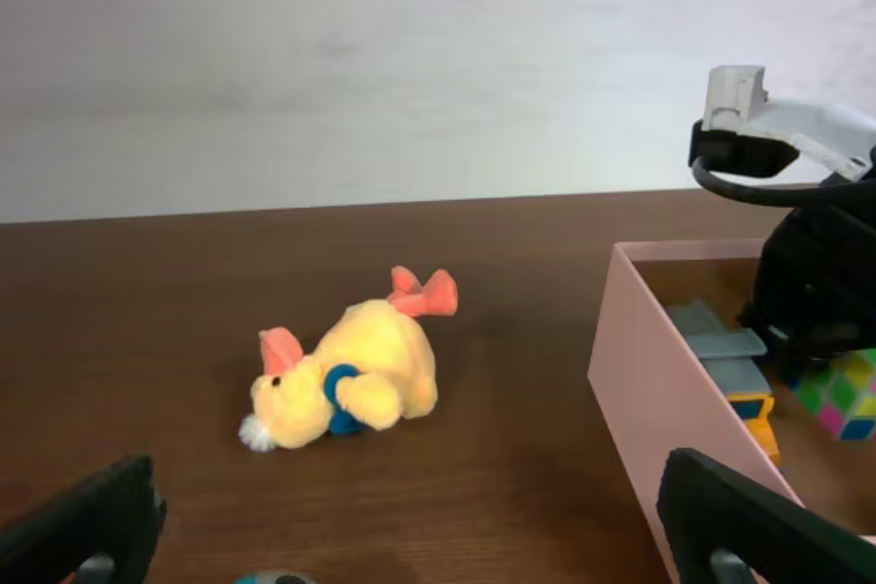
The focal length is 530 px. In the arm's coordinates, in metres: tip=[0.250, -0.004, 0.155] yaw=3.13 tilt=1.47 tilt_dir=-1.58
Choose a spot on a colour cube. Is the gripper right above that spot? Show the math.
Colour cube: at (868, 398)
Going straight down, the gripper lands: below the picture
Error right in the picture ≈ 0.249 m
Error up in the picture ≈ 0.152 m
Picture right, in the arm's axes = (cos(yaw), sin(yaw)) = (cos(3.13), sin(3.13)) = (-1.000, 0.012)
Picture up, in the arm's axes = (-sin(yaw), cos(yaw)) = (-0.012, -1.000)
Move = error right × picture right + error up × picture up = 0.249 × (-1.000, 0.012) + 0.152 × (-0.012, -1.000) = (-0.251, -0.149) m
Target = tip + move = (0.250, -0.004) + (-0.251, -0.149) = (-0.001, -0.153) m
Length of the move = √((-0.251)² + (-0.149)²) = 0.292 m
Lined up (within 0.02 m)? 0.292 ≥ 0.02, so no
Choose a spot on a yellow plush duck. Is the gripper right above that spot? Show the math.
Yellow plush duck: at (351, 382)
Going straight down, the gripper lands: below the picture
Error right in the picture ≈ -0.039 m
Error up in the picture ≈ 0.161 m
Picture right, in the arm's axes = (cos(yaw), sin(yaw)) = (cos(3.13), sin(3.13)) = (-1.000, 0.012)
Picture up, in the arm's axes = (-sin(yaw), cos(yaw)) = (-0.012, -1.000)
Move = error right × picture right + error up × picture up = -0.039 × (-1.000, 0.012) + 0.161 × (-0.012, -1.000) = (0.037, -0.161) m
Target = tip + move = (0.250, -0.004) + (0.037, -0.161) = (0.287, -0.165) m
Length of the move = √(0.037² + (-0.161)²) = 0.165 m
Lined up (within 0.02 m)? 0.165 ≥ 0.02, so no
